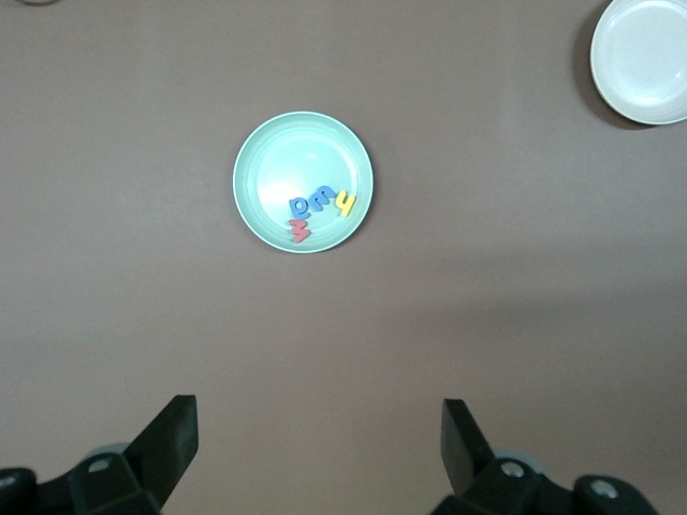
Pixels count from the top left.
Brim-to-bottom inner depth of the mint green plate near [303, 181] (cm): 2.0 cm
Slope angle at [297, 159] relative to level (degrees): 1 deg
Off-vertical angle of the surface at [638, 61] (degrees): 90 deg
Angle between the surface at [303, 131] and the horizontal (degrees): 25 deg
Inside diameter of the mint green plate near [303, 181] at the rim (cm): 18.7 cm
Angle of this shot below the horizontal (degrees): 85 deg
